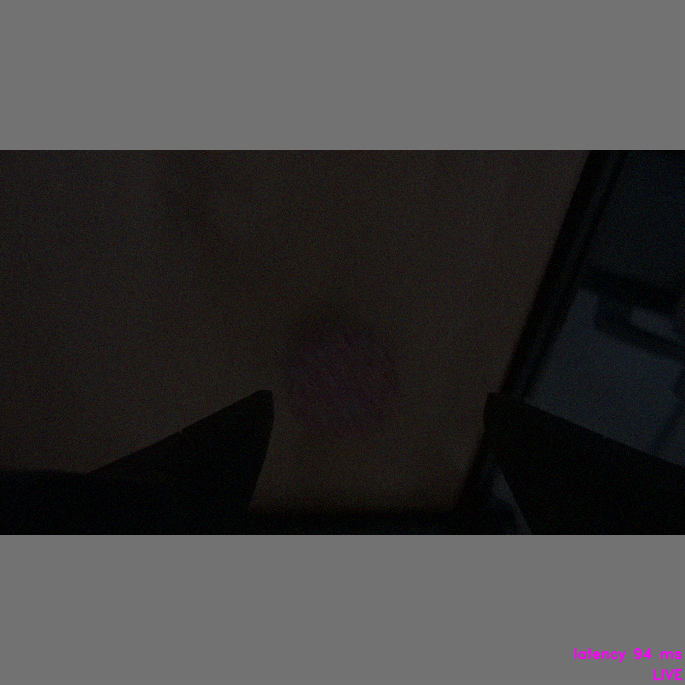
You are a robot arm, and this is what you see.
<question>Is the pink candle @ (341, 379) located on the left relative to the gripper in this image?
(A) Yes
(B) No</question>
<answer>(A) Yes</answer>
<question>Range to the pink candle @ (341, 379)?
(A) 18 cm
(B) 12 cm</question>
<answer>(A) 18 cm</answer>
